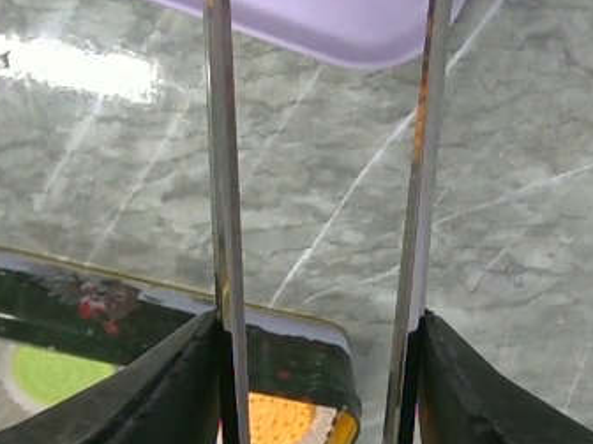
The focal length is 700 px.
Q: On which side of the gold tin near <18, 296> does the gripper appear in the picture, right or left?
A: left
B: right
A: B
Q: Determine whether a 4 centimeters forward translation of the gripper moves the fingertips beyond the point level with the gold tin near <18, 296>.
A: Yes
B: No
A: B
